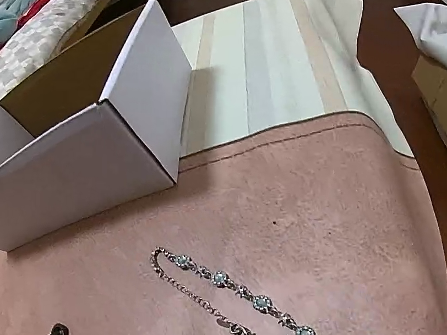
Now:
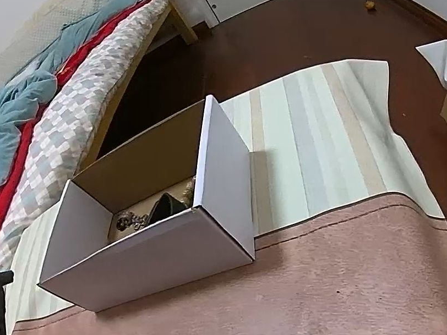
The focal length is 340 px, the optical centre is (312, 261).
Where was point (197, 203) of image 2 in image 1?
[104, 96]
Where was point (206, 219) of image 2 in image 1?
[114, 119]
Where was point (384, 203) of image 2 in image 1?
[343, 122]
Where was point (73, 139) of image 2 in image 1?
[22, 76]
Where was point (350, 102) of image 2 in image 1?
[315, 24]
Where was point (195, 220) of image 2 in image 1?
[101, 120]
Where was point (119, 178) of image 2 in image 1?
[47, 99]
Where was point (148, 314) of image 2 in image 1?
[55, 251]
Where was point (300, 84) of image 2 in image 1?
[261, 7]
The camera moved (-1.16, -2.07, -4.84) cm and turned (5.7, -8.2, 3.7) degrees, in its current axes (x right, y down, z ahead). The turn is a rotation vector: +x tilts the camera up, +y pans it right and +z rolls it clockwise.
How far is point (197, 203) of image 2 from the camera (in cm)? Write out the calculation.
Match in image 1: (104, 96)
Lens distortion: too large to triangulate
Estimated depth ~ 17.9 cm
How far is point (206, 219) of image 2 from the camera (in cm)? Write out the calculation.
Match in image 1: (114, 119)
Lens distortion: too large to triangulate
Estimated depth ~ 18.7 cm
